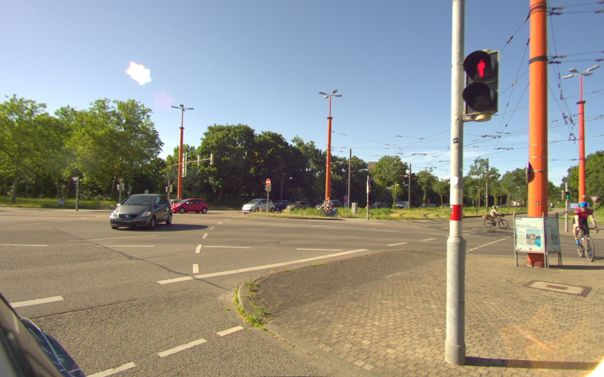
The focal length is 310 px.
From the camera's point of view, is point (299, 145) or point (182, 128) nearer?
point (182, 128)

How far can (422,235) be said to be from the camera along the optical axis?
16.9 metres

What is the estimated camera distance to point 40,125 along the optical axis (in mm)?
43578

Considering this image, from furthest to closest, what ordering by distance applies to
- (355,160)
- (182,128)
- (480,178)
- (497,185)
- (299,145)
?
(355,160)
(299,145)
(497,185)
(480,178)
(182,128)

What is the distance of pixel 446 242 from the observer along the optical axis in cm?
1399

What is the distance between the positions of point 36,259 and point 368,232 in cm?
1385

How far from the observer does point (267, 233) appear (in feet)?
49.7

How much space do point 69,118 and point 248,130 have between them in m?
35.2

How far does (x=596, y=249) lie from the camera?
930cm

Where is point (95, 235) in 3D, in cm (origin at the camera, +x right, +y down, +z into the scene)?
(-815, 187, 1268)

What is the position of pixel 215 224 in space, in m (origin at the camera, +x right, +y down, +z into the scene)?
(-5.16, 2.27, 19.89)

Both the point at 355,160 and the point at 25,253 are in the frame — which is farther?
the point at 355,160

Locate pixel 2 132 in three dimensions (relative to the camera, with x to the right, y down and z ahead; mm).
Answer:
(-38323, -6934, 40786)

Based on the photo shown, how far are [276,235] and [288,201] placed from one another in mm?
45439

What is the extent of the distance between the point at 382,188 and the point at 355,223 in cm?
5536

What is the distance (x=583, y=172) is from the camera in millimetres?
57325

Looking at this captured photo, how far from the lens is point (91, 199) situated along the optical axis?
197ft

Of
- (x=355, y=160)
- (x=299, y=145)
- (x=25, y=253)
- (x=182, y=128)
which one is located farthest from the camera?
(x=355, y=160)

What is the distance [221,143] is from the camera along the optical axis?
4724cm

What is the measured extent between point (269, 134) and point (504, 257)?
47.5m

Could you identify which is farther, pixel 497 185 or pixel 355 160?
pixel 355 160

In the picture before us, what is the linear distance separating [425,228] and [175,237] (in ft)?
57.8

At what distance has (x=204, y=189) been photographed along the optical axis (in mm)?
50851
